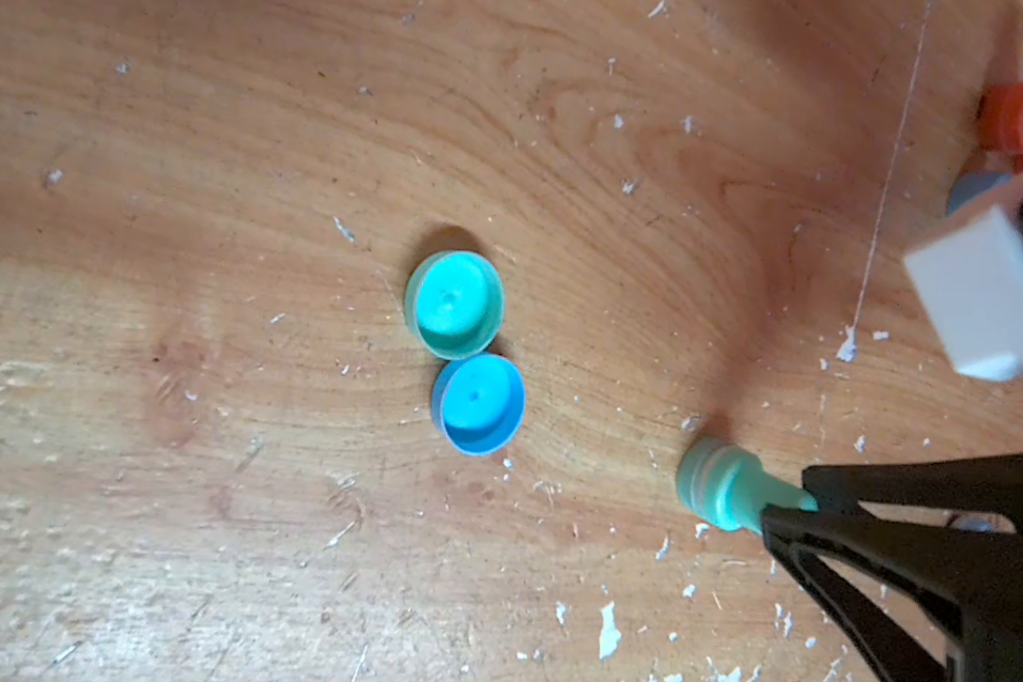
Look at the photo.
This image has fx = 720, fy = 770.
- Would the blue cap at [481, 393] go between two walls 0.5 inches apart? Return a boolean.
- false
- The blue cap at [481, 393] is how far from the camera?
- 7.9 inches
